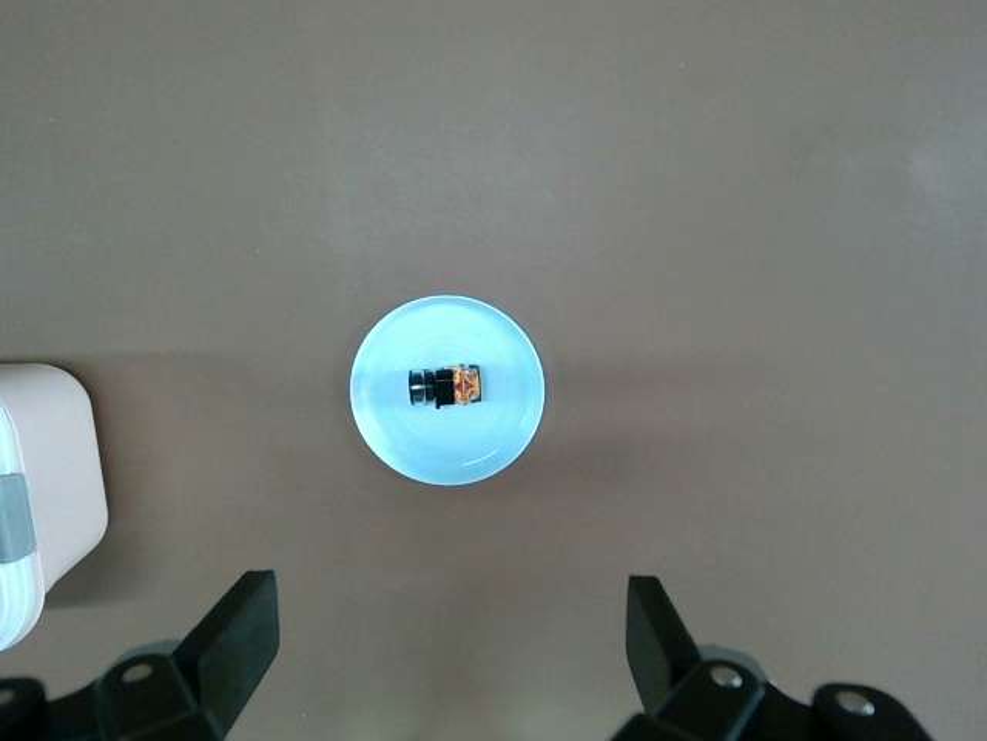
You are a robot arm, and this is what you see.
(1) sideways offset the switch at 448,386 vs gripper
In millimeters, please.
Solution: About 31 millimeters left, I think.
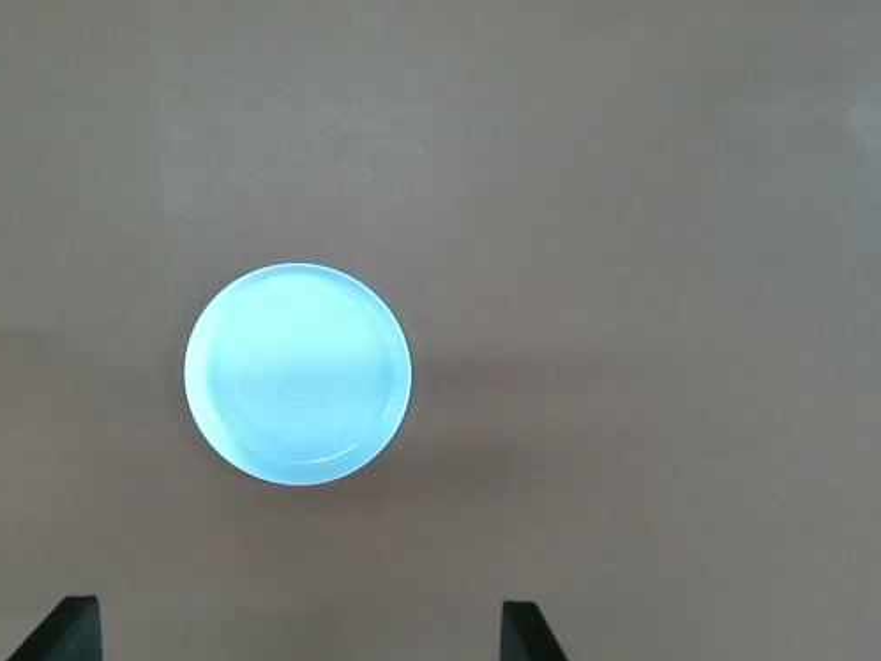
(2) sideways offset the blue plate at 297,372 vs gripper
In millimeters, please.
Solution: About 31 millimeters left, I think.
